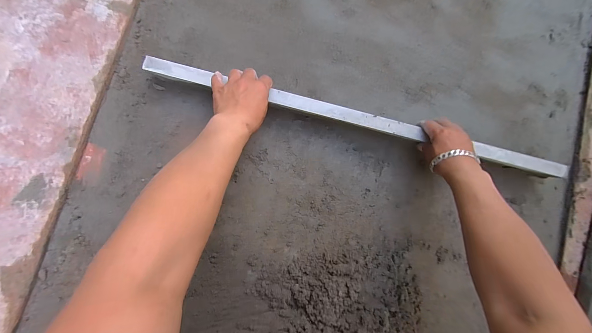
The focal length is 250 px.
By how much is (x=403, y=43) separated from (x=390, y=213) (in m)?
0.39

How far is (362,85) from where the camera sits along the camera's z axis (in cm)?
55.2

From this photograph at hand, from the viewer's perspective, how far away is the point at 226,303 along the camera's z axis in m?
0.47

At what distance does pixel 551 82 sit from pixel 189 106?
0.84 m

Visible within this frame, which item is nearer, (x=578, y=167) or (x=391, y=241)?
(x=391, y=241)

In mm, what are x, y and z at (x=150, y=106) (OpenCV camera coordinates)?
(-283, -117, 495)

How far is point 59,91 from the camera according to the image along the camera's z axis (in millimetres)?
465

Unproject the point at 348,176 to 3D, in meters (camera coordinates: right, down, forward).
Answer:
(0.110, 0.022, 0.533)

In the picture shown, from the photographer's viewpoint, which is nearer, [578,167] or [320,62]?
[320,62]

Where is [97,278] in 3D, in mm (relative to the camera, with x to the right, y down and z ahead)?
(-138, 78, 176)

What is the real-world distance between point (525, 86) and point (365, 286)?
1.971 ft

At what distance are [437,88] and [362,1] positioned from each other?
261 mm

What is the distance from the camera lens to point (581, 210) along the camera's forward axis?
23.21 inches

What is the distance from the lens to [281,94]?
470mm

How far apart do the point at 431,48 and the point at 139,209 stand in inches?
25.88

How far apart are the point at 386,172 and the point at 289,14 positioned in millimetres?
401

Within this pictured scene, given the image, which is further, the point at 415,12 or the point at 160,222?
the point at 415,12

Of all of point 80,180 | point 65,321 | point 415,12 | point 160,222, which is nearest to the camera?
point 65,321

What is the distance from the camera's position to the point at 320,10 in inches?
21.86

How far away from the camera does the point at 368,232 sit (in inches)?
20.85

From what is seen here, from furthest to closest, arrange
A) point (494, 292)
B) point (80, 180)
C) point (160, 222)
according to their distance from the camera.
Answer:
1. point (80, 180)
2. point (494, 292)
3. point (160, 222)

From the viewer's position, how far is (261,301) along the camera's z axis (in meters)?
0.48

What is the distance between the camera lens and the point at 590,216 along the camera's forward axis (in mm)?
586
